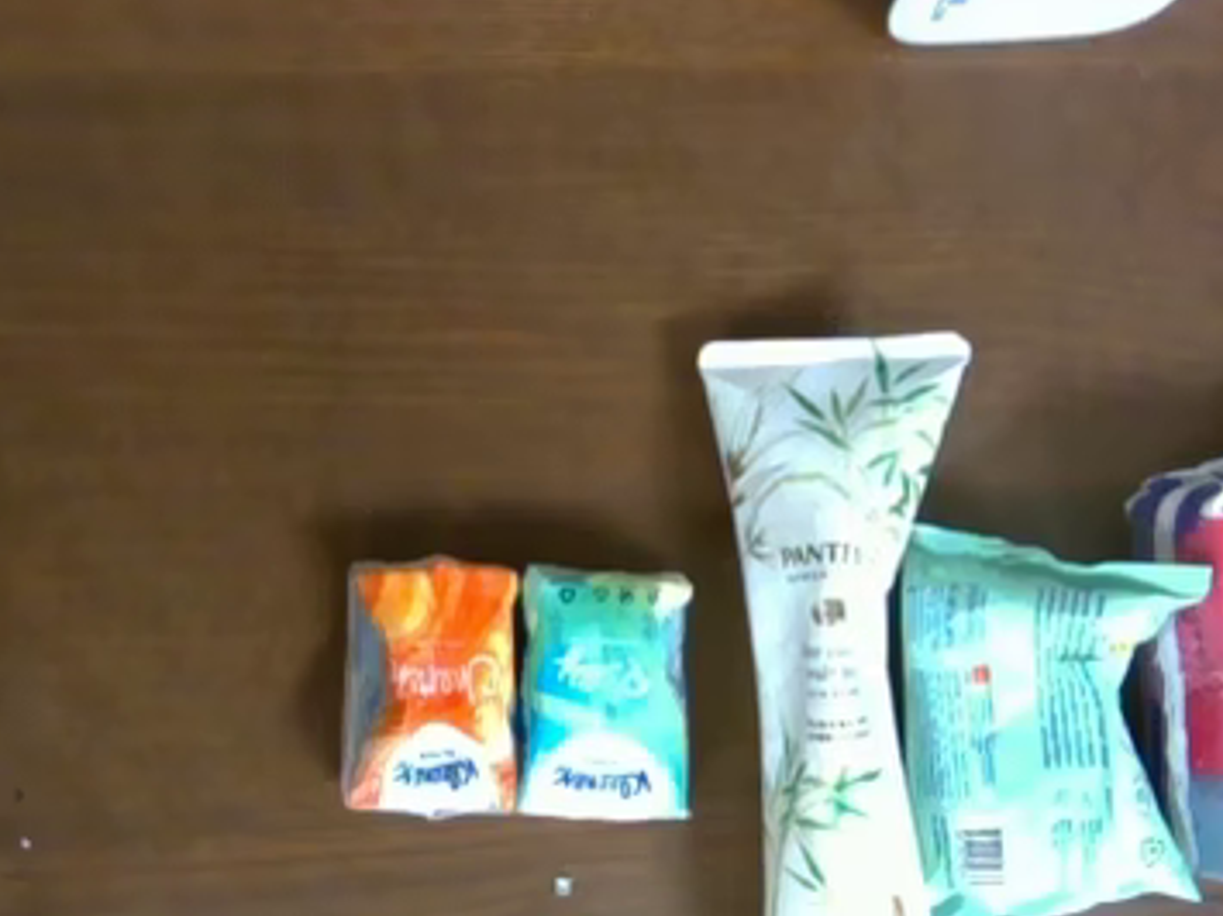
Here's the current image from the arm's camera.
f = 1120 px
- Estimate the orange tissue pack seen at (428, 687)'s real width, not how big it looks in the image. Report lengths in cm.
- About 5.0cm.
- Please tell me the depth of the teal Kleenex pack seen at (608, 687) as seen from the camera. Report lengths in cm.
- That's 32.6cm.
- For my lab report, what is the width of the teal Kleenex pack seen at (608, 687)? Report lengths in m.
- Close to 0.048m.
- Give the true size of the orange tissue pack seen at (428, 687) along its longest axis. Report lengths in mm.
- 76mm.
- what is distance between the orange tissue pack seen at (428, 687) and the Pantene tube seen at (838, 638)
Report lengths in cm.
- Just about 11.7cm.
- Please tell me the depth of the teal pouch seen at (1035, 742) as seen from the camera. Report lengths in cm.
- Roughly 33.2cm from the viewpoint.
